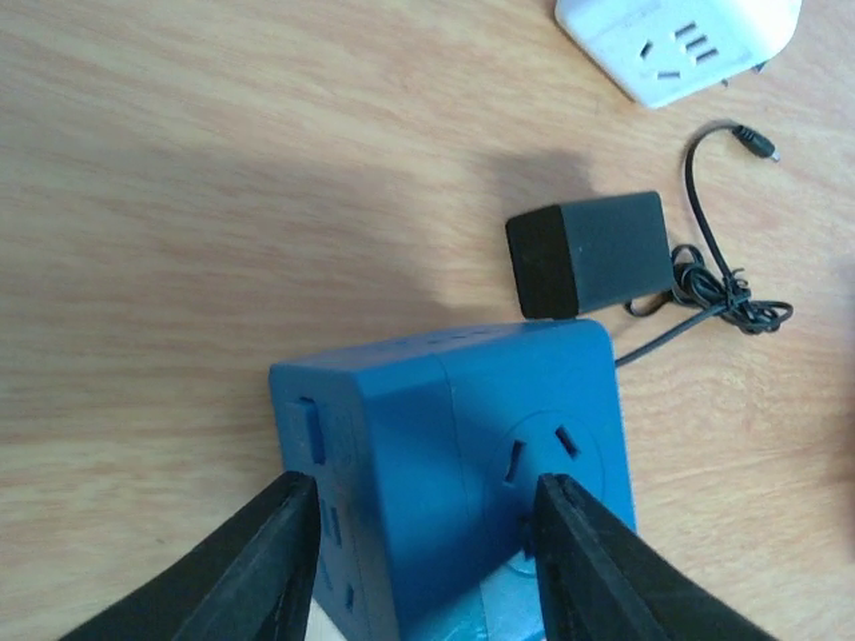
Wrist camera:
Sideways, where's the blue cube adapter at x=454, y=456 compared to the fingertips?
right 0.5 centimeters

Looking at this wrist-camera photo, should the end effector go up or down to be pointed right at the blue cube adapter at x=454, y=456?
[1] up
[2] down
1

